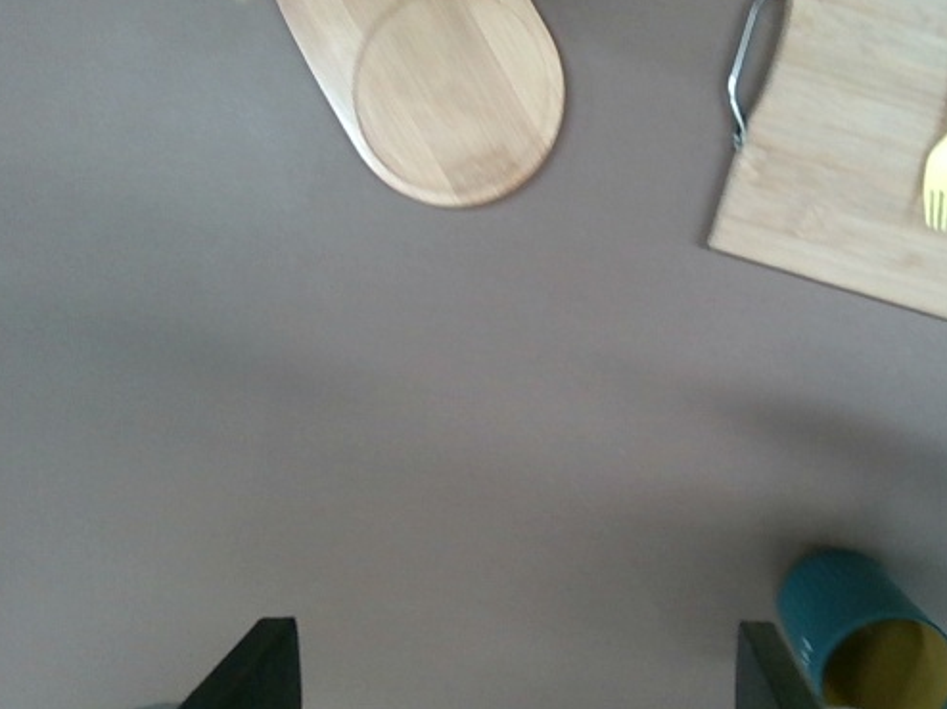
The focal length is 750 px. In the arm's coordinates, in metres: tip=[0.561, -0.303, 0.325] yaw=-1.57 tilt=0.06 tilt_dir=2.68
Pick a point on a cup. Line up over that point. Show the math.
Cup: at (892, 679)
Going straight down, the gripper lands at: (561, 406)
Offset right in the image ≈ 0.206 m
Offset up in the image ≈ -0.167 m
Image right, in the arm's axes = (cos(yaw), sin(yaw)) = (cos(-1.57), sin(-1.57)) = (0.001, -1.000)
Image up, in the arm's axes = (-sin(yaw), cos(yaw)) = (1.000, 0.001)
Move = offset right * image right + offset up * image up = 0.206 * (0.001, -1.000) + (-0.167) * (1.000, 0.001) = (-0.167, -0.206) m
Goal = tip + move = (0.561, -0.303) + (-0.167, -0.206) = (0.394, -0.509) m
Distance to move = sqrt((-0.167)^2 + (-0.206)^2) = 0.265 m
Already lined up (within 0.02 m)? 0.265 >= 0.02, so no
